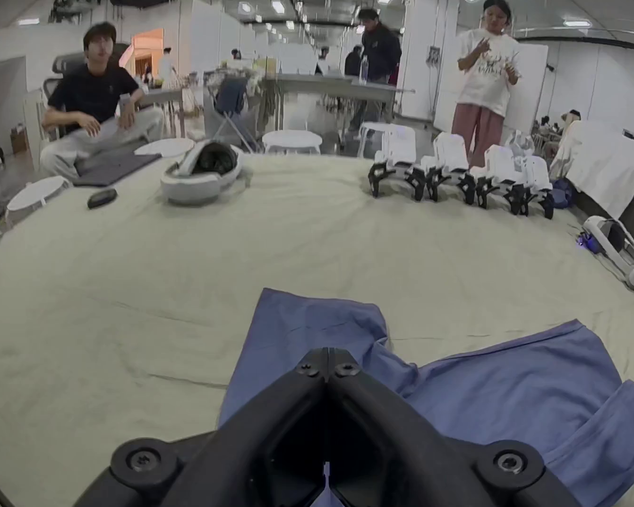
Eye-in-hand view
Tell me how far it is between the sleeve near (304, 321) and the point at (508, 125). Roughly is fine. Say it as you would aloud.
Three thousand eight hundred ninety-three millimetres.
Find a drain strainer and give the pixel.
Not visible.
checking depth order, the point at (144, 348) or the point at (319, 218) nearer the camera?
The point at (144, 348).
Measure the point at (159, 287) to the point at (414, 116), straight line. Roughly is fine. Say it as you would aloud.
Six thousand ninety-four millimetres.
